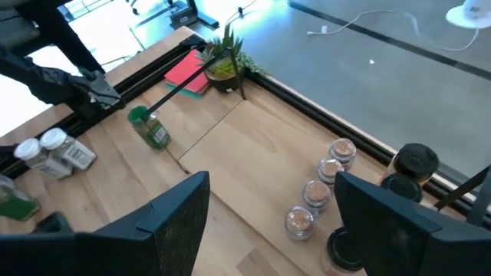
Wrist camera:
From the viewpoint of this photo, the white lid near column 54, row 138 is 49.7 centimeters away.
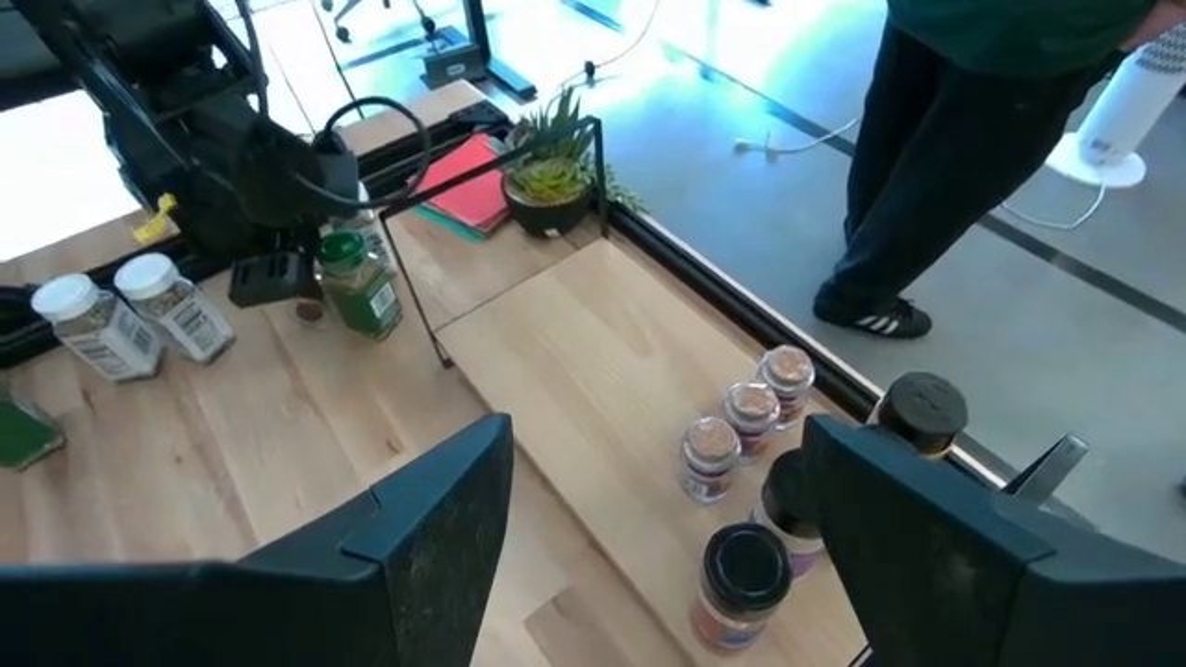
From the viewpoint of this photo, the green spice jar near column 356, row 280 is 53.8 centimeters away.
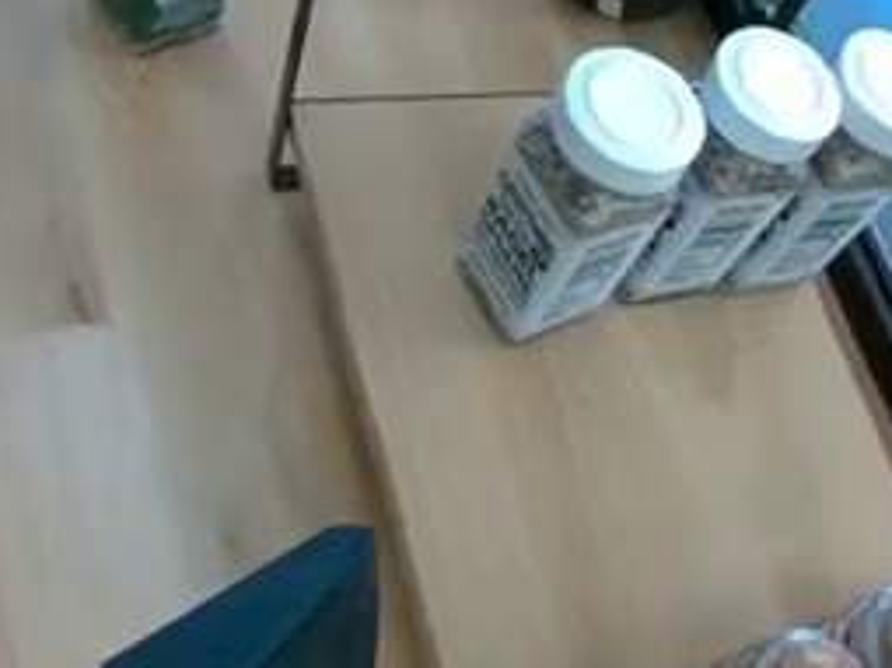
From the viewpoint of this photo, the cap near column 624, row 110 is 32.9 centimeters away.
